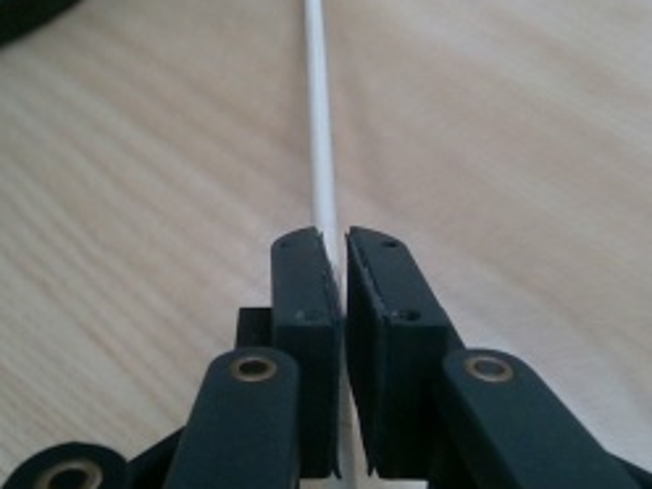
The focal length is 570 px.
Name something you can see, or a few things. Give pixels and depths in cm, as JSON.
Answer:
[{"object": "thin pale wooden stick", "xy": [319, 114], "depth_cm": 17.1}]

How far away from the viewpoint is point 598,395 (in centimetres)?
13.7

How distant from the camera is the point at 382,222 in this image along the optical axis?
159 millimetres

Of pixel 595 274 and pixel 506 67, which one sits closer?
pixel 595 274

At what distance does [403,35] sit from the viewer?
0.19 m

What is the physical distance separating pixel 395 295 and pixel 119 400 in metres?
0.09

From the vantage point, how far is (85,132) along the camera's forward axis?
17.7 centimetres

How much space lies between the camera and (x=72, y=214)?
6.44 inches

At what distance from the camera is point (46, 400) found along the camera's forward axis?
13.9 centimetres

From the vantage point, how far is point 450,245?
0.15m

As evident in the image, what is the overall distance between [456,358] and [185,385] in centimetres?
8.5

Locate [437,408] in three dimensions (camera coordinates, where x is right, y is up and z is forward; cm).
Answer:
(1.4, -2.1, 7.4)

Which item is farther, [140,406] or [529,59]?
[529,59]

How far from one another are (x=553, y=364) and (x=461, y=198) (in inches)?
1.94

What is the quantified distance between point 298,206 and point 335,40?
6.5cm

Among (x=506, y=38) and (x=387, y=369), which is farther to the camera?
(x=506, y=38)

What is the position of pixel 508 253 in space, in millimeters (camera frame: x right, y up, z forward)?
(48, -2, 154)

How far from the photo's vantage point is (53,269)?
6.13 inches
